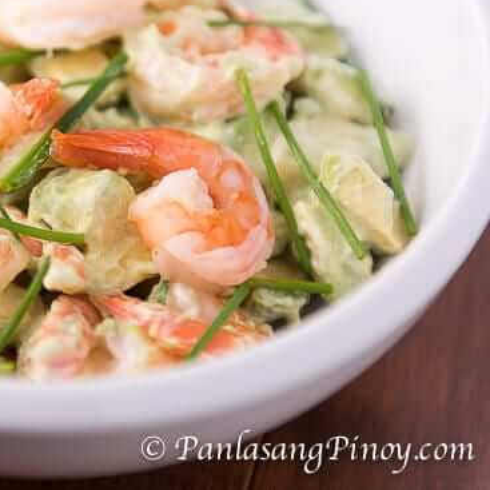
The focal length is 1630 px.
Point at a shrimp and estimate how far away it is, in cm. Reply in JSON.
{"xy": [184, 200], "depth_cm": 36.0}
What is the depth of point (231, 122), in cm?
40.2
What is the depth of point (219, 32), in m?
0.42
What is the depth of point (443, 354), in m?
0.40
